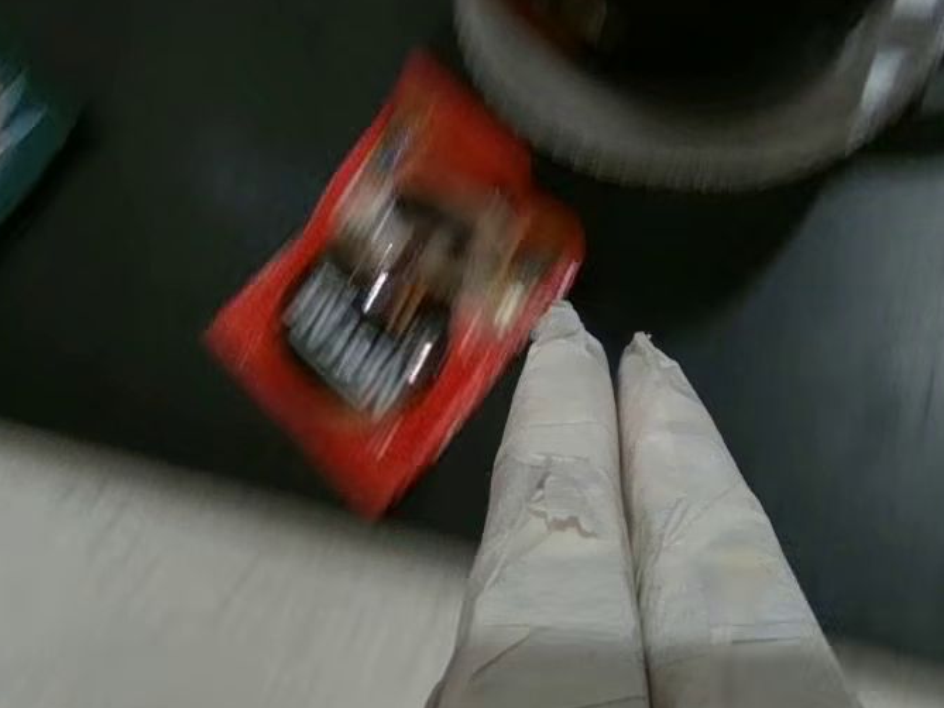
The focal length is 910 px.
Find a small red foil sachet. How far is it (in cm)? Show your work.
Location: (368, 334)
Edges: (288, 432), (516, 139)
Span in pixels = sqrt((516 - 288)**2 + (432 - 139)**2) = 371 px
Physical span ~ 7.9 cm
Depth = focal length * physical span / span in pixels = 910 * 7.9 / 371 = 19.4 cm
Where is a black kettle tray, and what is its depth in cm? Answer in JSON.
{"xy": [920, 313], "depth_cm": 17.1}
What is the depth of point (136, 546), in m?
0.217
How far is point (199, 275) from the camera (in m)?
0.220
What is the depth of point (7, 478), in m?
0.230
